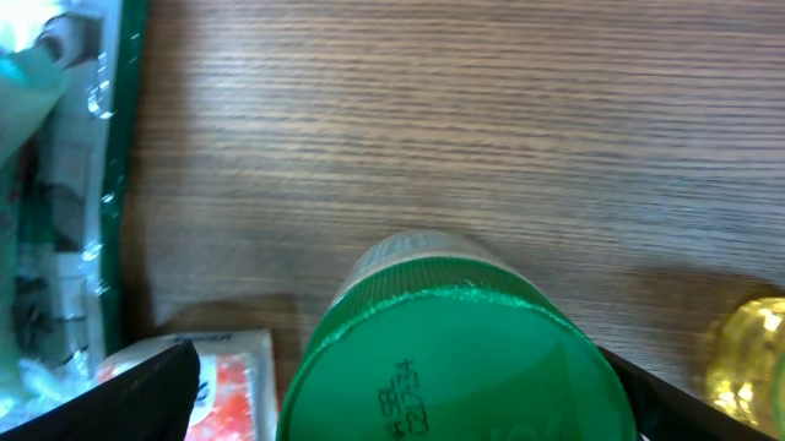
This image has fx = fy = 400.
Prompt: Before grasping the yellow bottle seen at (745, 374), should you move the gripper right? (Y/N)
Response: Y

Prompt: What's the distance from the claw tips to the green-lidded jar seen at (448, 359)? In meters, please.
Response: 0.030

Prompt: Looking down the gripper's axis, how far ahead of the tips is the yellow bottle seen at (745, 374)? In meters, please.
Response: 0.033

